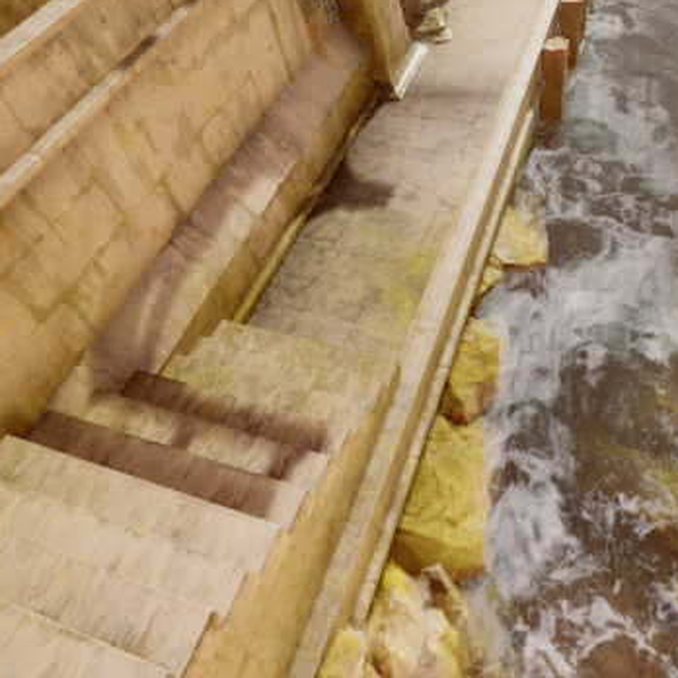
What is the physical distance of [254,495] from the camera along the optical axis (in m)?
5.26

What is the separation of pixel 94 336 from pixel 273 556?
9.67 feet

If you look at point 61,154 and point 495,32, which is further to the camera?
point 495,32

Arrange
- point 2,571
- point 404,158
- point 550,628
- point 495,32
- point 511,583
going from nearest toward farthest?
point 2,571 < point 550,628 < point 511,583 < point 404,158 < point 495,32

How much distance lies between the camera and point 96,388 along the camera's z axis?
6.44m

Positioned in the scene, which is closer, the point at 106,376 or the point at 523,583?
the point at 106,376

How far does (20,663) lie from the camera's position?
164 inches

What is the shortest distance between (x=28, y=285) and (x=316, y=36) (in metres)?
5.48

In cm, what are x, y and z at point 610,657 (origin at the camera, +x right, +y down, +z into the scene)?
(289, 330, 670)

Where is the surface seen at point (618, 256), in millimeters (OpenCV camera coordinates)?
(4806, -1422, 10057)

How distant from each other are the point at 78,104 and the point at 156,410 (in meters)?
2.80

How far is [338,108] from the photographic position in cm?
894

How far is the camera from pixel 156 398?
21.1ft

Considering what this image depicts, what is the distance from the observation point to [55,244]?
5.76m

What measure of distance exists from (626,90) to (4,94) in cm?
1197

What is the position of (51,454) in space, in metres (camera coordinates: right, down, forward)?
(-2.31, 0.90, 5.66)

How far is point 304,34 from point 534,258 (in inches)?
185

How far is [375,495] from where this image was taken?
6.32 m

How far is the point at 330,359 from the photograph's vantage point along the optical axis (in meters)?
6.94

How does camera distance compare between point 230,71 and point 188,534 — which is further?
point 230,71

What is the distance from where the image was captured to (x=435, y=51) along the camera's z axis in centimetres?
1032

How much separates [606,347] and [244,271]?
5.53 m

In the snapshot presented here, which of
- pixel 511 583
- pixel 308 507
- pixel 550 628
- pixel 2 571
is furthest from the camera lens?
pixel 511 583
